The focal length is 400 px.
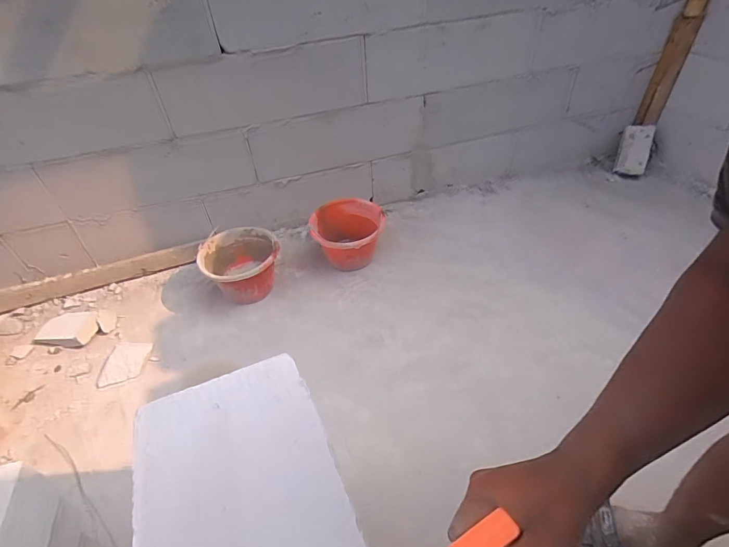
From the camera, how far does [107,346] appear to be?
44.89 inches

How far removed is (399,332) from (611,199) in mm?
984

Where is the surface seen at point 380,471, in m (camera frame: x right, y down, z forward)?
(0.037, 0.446, 0.893)

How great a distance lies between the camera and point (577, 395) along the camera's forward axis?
993 mm

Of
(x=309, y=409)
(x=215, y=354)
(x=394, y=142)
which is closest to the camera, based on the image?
(x=309, y=409)

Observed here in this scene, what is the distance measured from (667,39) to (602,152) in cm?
39.4

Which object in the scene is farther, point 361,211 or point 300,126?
point 361,211

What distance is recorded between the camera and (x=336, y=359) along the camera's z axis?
1.120 metres

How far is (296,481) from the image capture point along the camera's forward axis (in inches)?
15.86

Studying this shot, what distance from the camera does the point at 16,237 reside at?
1226 millimetres

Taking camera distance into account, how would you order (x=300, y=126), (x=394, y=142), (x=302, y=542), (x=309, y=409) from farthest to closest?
(x=394, y=142)
(x=300, y=126)
(x=309, y=409)
(x=302, y=542)

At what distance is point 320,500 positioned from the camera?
1.274 feet

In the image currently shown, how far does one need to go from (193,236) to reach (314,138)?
22.79 inches

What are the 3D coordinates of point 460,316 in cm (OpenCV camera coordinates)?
(28.7, 13.0, 118.4)

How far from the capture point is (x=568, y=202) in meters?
1.509

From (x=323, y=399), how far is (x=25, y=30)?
3.518 feet

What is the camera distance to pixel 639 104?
1425 mm

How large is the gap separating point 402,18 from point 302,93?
387 mm

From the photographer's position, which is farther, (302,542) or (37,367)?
(37,367)

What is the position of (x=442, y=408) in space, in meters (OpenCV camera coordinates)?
(0.195, 0.338, 0.994)

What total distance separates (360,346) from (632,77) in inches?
51.24

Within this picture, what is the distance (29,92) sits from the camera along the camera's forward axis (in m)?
1.018

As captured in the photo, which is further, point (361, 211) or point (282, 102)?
point (361, 211)
